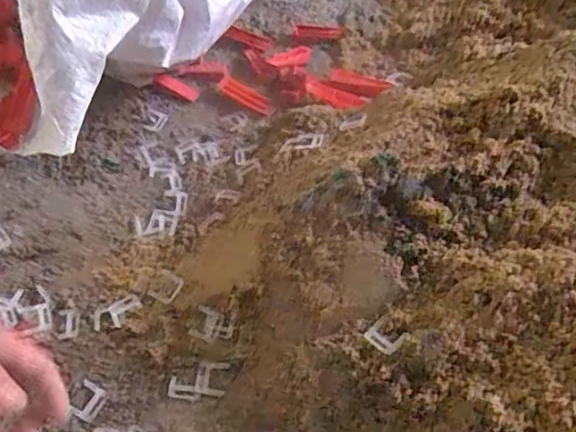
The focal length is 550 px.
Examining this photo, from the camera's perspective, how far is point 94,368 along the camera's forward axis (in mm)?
539

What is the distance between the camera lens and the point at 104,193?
25.39 inches

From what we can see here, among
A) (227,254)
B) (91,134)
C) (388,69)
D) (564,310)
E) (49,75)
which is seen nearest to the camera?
(564,310)

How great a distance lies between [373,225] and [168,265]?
0.226 m

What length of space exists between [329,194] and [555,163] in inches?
9.03

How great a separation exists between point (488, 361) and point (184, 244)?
0.329m

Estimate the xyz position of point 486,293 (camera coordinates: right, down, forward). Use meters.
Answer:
(0.173, 0.068, 0.480)

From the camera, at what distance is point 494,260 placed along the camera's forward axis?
49.8 centimetres

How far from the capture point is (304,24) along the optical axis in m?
0.809

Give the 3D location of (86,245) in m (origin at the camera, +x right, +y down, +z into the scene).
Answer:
(-0.224, 0.033, 0.609)

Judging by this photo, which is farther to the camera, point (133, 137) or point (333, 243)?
point (133, 137)

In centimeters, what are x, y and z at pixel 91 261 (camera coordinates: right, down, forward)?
(-21.4, 5.0, 59.8)

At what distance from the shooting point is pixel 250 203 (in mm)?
594

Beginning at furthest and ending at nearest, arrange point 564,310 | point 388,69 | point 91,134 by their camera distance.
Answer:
point 388,69, point 91,134, point 564,310

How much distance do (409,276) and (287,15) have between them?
491 mm

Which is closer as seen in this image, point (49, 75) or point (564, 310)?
point (564, 310)

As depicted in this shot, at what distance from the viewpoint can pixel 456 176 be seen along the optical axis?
53.2 cm

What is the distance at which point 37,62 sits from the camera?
50.7cm

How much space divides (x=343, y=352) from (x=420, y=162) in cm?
20.0

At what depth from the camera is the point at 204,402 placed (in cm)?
52.8

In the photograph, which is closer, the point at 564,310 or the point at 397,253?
the point at 564,310

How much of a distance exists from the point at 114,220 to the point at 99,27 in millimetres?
215

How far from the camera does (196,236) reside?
0.605 meters
